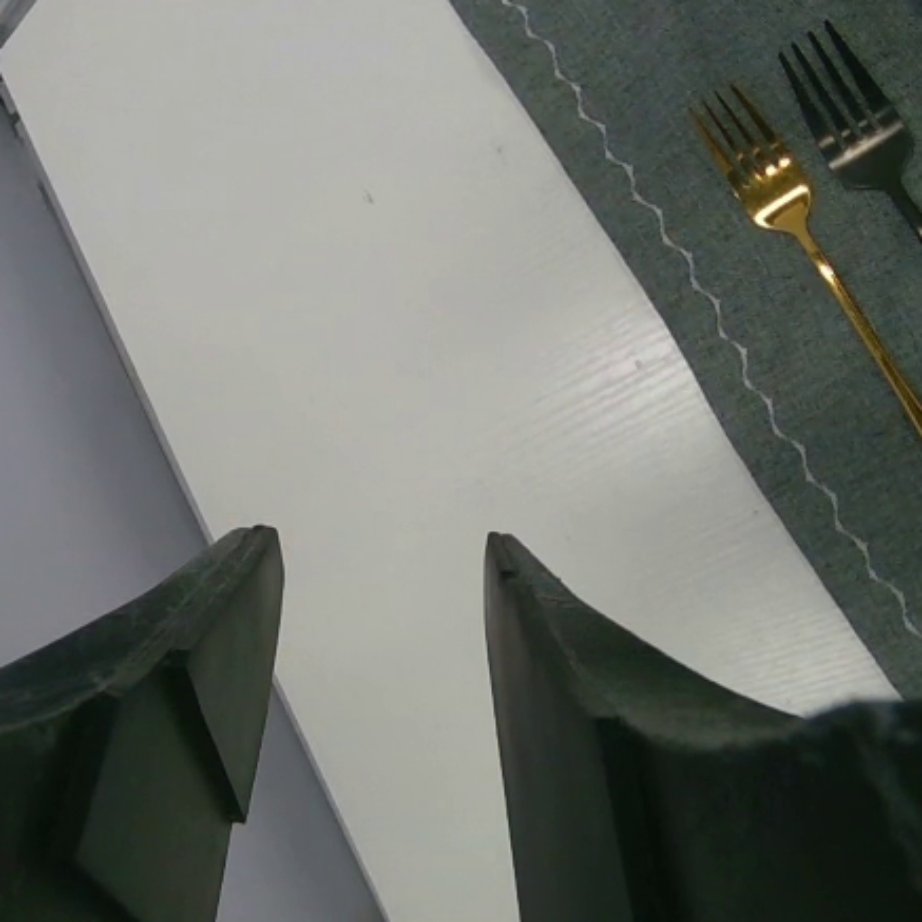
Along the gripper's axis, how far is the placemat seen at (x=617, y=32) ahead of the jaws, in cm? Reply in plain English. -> For the fingertips to be even with the placemat seen at (x=617, y=32), the arm must advance 26.9cm.
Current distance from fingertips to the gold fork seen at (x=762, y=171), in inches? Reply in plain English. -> The gap from the gripper tips to the gold fork seen at (x=762, y=171) is around 10.1in.
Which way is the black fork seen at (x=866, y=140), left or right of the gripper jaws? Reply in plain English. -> With respect to the fingers, the black fork seen at (x=866, y=140) is located on the right.
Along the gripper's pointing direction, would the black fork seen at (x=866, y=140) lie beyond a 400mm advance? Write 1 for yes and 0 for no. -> 0
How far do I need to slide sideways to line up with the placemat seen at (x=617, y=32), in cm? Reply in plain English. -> The lateral offset of the placemat seen at (x=617, y=32) from the gripper fingertips is 8.9cm right.
